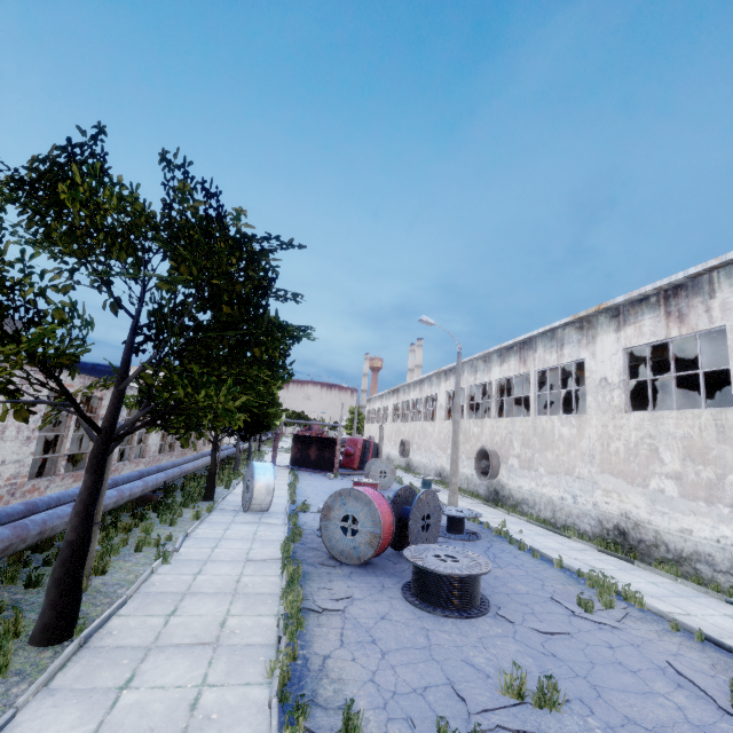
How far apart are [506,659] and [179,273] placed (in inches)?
343

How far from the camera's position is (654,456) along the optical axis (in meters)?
13.2

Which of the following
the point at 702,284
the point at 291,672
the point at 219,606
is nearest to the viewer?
the point at 291,672

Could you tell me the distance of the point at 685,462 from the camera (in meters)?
12.2

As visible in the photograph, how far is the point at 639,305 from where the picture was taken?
14.6m

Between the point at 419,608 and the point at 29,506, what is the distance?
31.7 feet

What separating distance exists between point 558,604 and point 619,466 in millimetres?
8001

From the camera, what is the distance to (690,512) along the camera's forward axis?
11.9 meters

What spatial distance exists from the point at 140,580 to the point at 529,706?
7752mm

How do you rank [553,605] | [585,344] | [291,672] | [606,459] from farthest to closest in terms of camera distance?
[585,344], [606,459], [553,605], [291,672]

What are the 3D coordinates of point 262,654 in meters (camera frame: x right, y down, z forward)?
(-1.69, 4.71, 5.99)

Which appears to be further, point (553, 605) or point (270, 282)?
point (553, 605)

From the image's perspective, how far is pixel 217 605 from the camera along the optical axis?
24.5 ft

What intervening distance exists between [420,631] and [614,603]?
5.41m

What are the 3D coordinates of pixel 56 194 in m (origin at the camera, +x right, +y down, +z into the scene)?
(-4.84, -2.69, 5.72)

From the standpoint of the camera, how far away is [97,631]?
6.22 meters

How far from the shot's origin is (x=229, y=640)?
20.6 feet

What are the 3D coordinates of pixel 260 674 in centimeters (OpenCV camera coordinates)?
(-160, 463, 552)

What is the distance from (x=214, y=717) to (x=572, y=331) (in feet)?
62.6

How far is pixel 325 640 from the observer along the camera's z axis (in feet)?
21.5

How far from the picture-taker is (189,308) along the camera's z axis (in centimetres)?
650

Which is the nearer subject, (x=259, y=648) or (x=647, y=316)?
(x=259, y=648)

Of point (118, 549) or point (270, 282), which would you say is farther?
point (118, 549)
